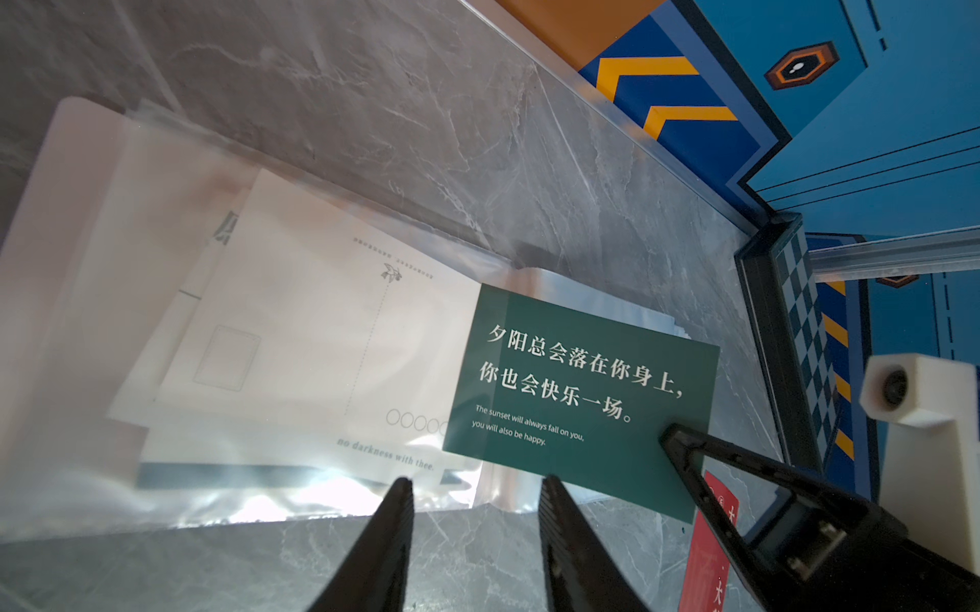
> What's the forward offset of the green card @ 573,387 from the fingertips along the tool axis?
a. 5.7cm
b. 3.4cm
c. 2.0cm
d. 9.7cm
d. 9.7cm
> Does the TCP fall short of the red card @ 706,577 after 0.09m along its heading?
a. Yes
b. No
a. Yes
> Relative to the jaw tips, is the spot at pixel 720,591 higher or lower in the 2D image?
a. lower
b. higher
a. lower
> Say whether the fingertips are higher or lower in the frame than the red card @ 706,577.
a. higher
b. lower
a. higher
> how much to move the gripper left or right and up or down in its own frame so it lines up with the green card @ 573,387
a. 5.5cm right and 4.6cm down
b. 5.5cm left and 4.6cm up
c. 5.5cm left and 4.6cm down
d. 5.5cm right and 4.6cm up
a. 5.5cm right and 4.6cm down
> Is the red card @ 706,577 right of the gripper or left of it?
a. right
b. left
a. right
